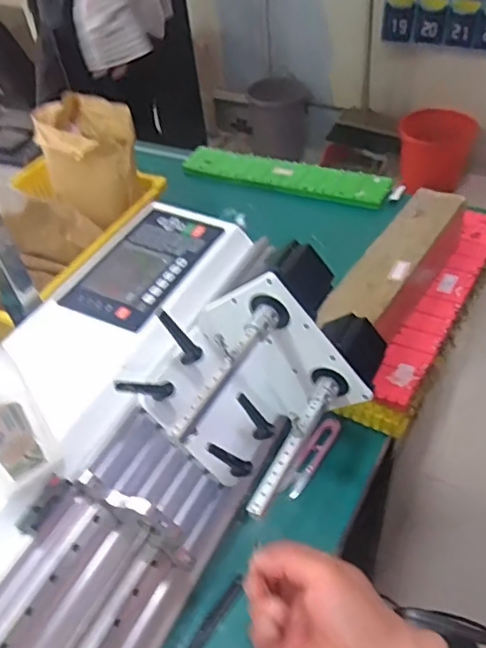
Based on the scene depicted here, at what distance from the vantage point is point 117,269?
1.903 ft

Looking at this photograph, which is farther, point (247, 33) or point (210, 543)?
point (247, 33)

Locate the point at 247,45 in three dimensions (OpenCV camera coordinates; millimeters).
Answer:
(25, -1070, 2342)

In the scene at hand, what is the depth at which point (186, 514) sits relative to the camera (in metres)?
0.478

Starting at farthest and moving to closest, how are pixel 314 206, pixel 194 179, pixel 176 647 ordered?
1. pixel 194 179
2. pixel 314 206
3. pixel 176 647

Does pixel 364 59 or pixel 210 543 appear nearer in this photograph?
pixel 210 543

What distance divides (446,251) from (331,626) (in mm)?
475

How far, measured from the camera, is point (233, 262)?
0.611m

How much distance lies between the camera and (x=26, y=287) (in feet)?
1.823

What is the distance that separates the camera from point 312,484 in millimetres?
540

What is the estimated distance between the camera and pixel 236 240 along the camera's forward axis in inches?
24.43

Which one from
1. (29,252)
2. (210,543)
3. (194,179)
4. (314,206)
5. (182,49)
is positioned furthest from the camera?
(182,49)

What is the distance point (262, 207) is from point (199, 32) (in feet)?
5.910

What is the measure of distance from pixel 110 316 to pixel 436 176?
6.000ft

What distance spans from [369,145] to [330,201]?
4.692ft

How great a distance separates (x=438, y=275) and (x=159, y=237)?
329 mm

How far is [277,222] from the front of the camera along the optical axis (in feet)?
2.861

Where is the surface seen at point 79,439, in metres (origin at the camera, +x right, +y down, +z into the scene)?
(-0.132, 0.096, 0.457)

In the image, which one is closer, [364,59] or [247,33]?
[364,59]

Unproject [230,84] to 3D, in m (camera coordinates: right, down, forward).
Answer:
(-0.046, -0.966, 2.445)

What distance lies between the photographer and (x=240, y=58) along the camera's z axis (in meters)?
2.385

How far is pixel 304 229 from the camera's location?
2.774ft

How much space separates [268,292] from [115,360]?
0.506 ft
